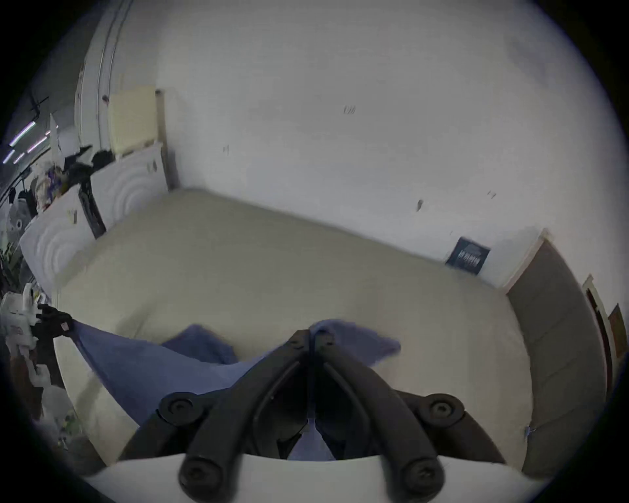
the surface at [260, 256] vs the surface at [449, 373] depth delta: 297 mm
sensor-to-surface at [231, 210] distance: 858 mm
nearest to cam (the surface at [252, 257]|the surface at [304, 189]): the surface at [252, 257]
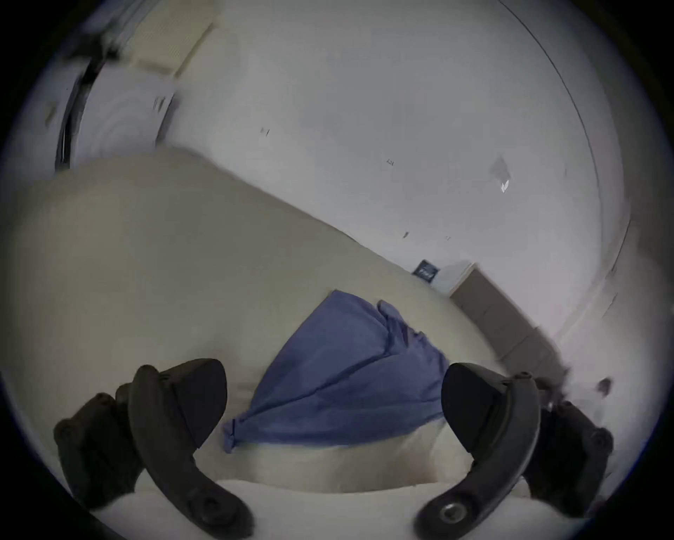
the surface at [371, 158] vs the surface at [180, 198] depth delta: 446 mm
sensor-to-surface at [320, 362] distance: 336 mm
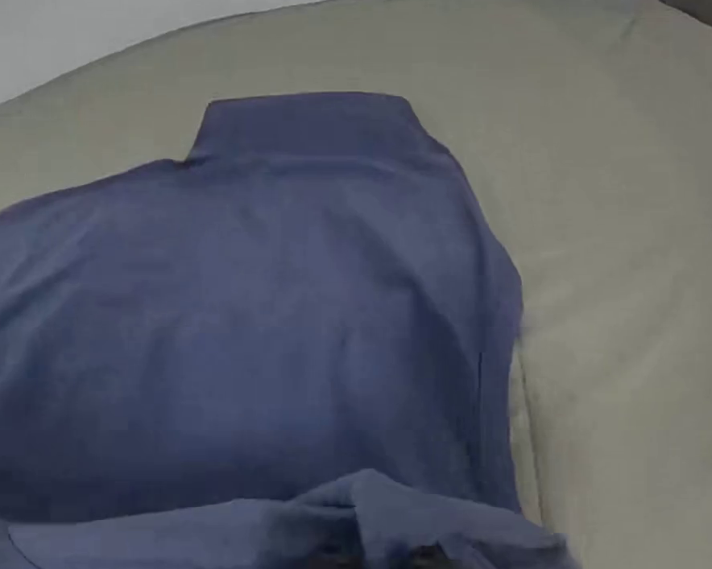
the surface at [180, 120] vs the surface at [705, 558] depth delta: 359 mm
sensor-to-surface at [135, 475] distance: 228 mm
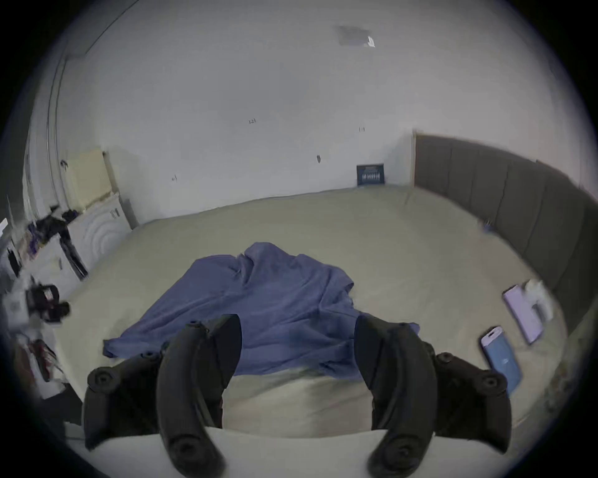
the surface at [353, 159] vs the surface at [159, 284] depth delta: 509 mm
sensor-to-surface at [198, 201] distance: 1073 mm
